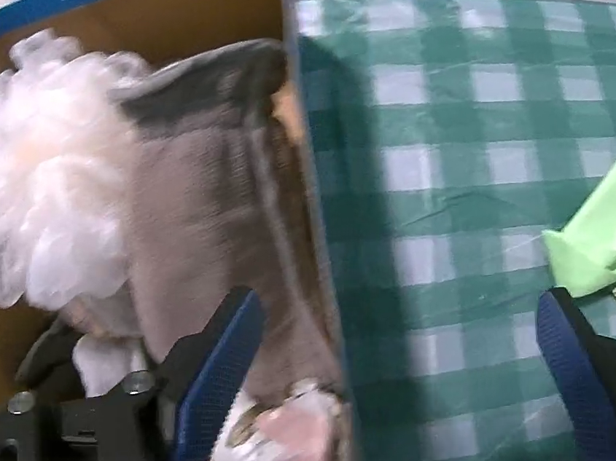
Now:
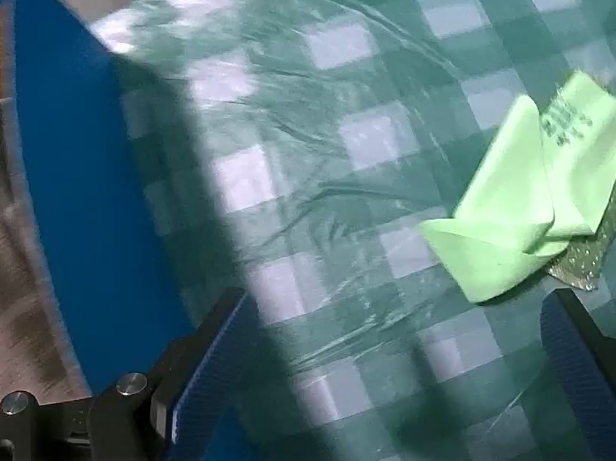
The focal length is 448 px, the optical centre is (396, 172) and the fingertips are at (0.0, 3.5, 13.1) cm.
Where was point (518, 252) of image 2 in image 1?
[602, 267]
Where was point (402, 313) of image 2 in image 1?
[507, 297]
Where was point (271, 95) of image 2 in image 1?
[438, 109]
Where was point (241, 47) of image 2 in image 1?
[419, 64]
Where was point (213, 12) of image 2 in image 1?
[398, 29]
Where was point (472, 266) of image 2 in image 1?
[571, 270]
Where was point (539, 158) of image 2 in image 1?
out of view
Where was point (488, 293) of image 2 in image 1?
[577, 293]
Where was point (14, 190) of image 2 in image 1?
[275, 119]
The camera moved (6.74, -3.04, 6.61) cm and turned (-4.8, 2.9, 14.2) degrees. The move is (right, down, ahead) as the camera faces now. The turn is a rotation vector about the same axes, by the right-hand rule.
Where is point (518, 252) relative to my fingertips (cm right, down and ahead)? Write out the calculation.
In image 1: (602, 267)
Lens distortion: large, but it has little effect on this depth
Corrected for the turn = (602, 267) rotated by (4.8, -2.9, -14.2) degrees = (585, 178)
Parallax in y = 178 - 252 = -74 px
Pixels from centre = 178 - 172 = 6 px
Depth = (focal length * move down - pixels from centre * move ahead) / parallax = (448 * (-3.04) - 6 * 6.61) / (-74) = (-1361.92 - 39.66) / (-74) = -1401.58 / (-74) = 18.9 cm
Right of the camera: about 5.3 cm
Down from the camera: about 3.5 cm
Offset = (right, down, depth) - fingertips = (5.3, 3.5, 18.9) - (0.0, 3.5, 13.1) = (5.3, 0.0, 5.8) cm
Between the fingers? no
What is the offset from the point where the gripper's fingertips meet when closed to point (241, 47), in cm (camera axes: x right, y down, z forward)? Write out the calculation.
In image 1: (419, 64)
Lens distortion: too large to triangulate
Estimated depth: about 23.8 cm
Right of the camera: about -8.9 cm
Down from the camera: about -7.2 cm
Offset = (right, down, depth) - fingertips = (-8.9, -7.2, 23.8) - (0.0, 3.5, 13.1) = (-8.9, -10.7, 10.7) cm
Between the fingers? no
